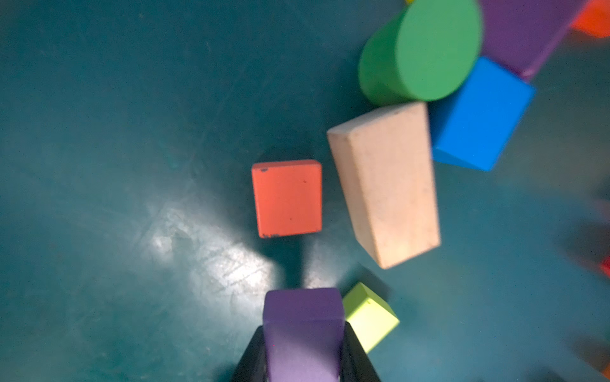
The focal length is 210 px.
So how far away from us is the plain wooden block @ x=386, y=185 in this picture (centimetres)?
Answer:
~8.4 centimetres
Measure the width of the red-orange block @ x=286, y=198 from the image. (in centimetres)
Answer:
~3.0 centimetres
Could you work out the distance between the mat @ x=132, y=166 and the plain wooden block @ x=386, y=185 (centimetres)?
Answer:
~10.9 centimetres
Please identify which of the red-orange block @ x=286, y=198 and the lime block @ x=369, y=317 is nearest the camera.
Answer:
The red-orange block
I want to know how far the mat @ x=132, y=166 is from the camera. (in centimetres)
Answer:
~9.5 centimetres
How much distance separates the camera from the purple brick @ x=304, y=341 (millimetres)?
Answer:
~78 millimetres
